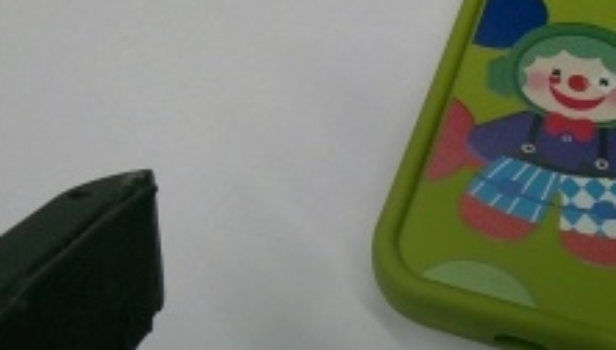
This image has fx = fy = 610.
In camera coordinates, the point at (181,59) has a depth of 7.9 in.
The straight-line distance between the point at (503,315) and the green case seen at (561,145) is 1.9 in.
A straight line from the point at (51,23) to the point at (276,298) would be 5.4 in long.
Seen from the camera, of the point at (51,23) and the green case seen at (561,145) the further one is the point at (51,23).
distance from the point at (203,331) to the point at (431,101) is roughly 3.2 in
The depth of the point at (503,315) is 4.9 in.
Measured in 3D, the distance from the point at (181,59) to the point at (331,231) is 3.3 in.
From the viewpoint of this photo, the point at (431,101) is 6.3 in away.
